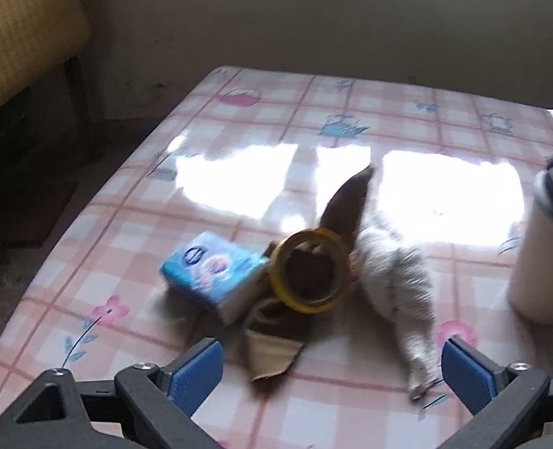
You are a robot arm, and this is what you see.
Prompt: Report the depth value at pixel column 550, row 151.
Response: 44.4 centimetres

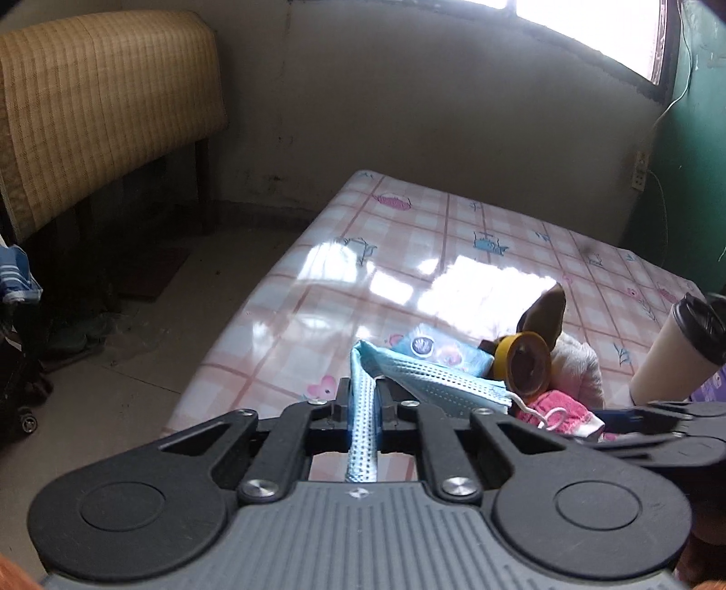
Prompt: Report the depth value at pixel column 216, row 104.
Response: 78.5 centimetres

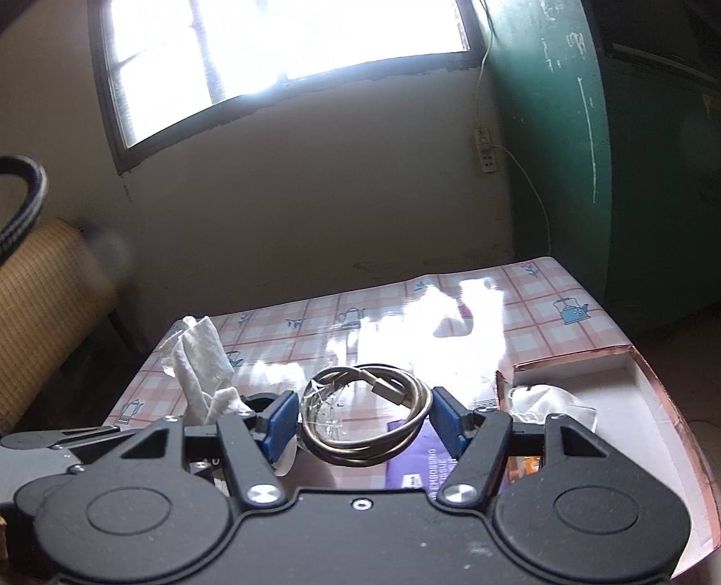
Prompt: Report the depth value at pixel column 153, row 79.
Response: 83.1 centimetres

